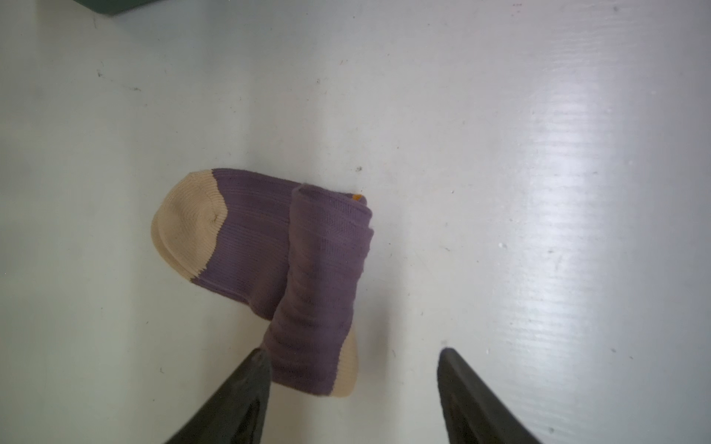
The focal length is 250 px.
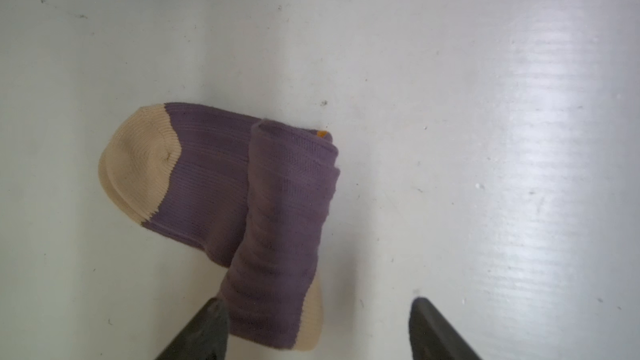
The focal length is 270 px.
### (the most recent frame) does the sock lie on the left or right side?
left

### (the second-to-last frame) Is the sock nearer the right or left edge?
left

